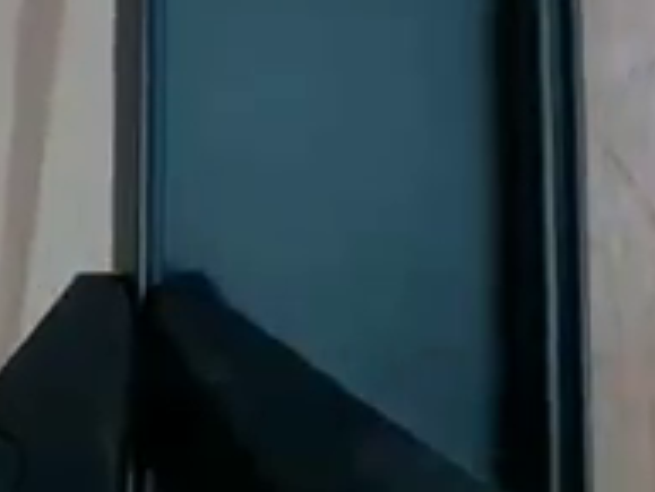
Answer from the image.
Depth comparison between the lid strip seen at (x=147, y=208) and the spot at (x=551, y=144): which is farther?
the spot at (x=551, y=144)
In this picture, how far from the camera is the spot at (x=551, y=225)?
13.5 cm
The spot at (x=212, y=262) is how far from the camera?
10.5 cm
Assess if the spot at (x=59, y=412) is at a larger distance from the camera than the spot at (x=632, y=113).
no
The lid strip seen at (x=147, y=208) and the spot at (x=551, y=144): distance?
5.3 cm
